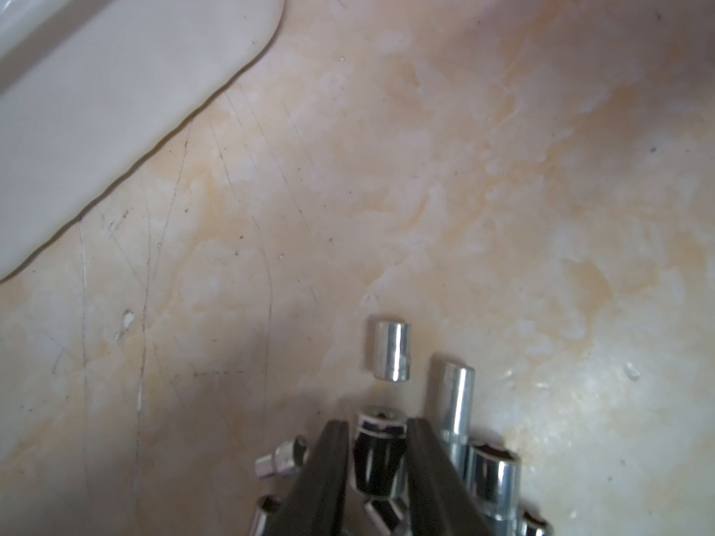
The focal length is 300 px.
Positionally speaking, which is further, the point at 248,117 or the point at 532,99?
the point at 248,117

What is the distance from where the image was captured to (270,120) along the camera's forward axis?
0.148 metres

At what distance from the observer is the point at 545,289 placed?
11.3cm

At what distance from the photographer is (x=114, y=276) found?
0.145 m

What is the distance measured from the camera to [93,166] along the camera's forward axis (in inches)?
5.32

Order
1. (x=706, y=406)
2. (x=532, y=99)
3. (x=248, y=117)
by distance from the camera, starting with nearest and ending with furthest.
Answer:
(x=706, y=406) < (x=532, y=99) < (x=248, y=117)

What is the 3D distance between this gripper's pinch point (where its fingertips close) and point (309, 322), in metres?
0.049

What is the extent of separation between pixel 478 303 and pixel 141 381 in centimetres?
14.3

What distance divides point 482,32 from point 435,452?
0.167 metres

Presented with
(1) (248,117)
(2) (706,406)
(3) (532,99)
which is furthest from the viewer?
(1) (248,117)

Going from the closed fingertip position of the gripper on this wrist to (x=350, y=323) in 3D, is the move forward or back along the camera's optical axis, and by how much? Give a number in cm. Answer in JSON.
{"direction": "forward", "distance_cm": 2.7}

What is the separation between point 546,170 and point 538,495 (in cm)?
11.5

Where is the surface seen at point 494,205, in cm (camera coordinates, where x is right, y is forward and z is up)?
(5.7, 12.3, 2.4)

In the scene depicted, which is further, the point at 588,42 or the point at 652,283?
the point at 588,42

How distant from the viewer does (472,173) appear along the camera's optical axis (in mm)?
127

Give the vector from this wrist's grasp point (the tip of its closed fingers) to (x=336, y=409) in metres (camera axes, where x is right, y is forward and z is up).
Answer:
(-0.013, 0.022, -0.002)

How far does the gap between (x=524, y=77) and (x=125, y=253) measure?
0.651 ft

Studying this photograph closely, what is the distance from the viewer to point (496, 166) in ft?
0.412

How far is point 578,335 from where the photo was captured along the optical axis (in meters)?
0.108

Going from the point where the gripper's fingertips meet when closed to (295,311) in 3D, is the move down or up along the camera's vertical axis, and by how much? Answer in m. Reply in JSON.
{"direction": "up", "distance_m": 0.033}

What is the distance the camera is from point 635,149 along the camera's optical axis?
11.7 cm

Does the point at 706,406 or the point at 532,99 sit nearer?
the point at 706,406

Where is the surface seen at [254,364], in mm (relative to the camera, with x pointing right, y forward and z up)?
(-42, 126, -37)

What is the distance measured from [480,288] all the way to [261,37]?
0.485 ft

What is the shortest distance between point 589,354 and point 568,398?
0.017 metres

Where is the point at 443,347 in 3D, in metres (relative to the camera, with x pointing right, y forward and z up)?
(0.034, 0.115, -0.029)

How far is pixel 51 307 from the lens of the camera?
0.484 ft
